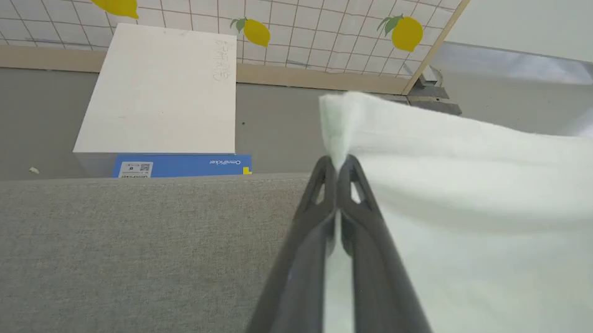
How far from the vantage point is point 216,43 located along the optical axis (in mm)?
617

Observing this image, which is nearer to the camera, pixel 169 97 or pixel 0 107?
pixel 169 97

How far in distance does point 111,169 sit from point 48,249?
0.326 meters

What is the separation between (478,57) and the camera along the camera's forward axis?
3.360 feet

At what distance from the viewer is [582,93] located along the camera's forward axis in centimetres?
104.9

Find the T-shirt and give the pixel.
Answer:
(521, 210)

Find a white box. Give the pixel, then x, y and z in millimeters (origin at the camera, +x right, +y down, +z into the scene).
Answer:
(162, 92), at (-228, -128, 538)

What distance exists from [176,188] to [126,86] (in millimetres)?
375

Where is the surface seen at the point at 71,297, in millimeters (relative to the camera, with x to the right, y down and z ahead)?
(-131, 77, 193)

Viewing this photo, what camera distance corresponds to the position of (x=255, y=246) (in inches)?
8.86

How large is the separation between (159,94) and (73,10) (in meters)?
0.236

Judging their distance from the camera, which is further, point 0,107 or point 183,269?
point 0,107

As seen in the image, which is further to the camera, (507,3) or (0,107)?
(507,3)

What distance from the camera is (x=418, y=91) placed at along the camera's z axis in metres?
0.867

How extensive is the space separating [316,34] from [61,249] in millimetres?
589

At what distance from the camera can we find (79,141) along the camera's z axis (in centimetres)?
47.4

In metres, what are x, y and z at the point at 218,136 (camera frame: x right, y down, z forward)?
(-0.128, -0.052, 0.517)

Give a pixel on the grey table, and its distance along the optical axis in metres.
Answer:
(85, 272), 0.201 metres

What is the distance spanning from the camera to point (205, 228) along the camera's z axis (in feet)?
0.752

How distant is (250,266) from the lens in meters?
0.216
